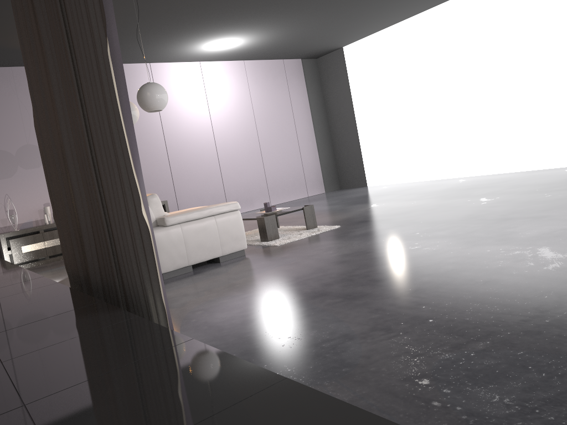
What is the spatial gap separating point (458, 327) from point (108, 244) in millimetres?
1839

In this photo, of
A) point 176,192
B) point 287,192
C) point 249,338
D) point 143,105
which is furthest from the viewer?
point 287,192

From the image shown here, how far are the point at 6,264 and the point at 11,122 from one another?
314 centimetres

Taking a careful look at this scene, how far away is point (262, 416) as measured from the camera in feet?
3.31

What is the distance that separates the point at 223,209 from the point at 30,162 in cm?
444

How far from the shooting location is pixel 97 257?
117 inches

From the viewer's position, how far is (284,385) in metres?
1.13

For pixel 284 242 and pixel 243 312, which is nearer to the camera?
pixel 243 312

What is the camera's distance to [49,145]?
342cm

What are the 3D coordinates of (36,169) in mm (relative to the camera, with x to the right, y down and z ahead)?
(-3803, -296, 7544)

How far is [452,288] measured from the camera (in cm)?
258

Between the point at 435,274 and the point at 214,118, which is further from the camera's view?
the point at 214,118

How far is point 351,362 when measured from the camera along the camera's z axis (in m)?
1.90

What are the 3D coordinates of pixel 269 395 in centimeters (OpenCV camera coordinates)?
(-3, 46, 110)

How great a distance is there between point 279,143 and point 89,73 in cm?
793

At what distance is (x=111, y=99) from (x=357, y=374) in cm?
160

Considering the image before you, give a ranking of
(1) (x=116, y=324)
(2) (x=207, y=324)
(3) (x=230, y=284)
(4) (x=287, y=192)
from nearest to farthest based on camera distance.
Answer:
(1) (x=116, y=324) → (2) (x=207, y=324) → (3) (x=230, y=284) → (4) (x=287, y=192)

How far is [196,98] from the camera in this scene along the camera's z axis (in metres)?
9.22

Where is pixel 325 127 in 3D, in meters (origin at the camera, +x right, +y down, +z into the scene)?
(0.96, -1.39, 11.09)

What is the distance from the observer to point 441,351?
1855mm

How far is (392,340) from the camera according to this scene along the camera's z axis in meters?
2.04

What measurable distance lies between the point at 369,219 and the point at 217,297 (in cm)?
274

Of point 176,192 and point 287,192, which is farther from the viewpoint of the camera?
point 287,192
